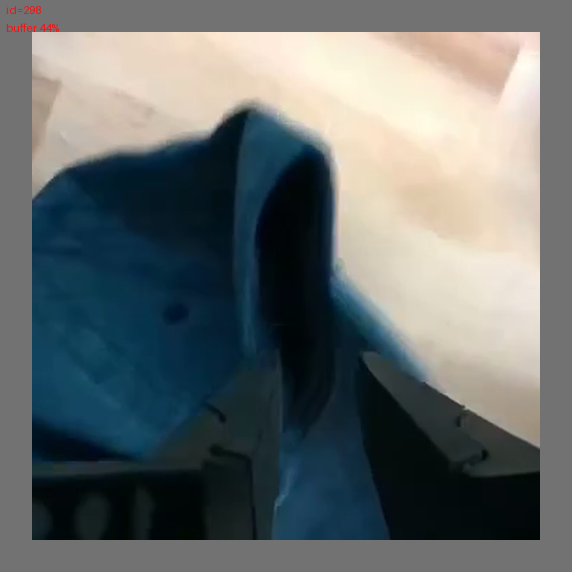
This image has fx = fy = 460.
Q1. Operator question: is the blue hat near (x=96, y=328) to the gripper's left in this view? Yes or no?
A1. Yes

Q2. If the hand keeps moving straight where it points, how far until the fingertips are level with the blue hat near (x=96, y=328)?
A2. 2.8 inches

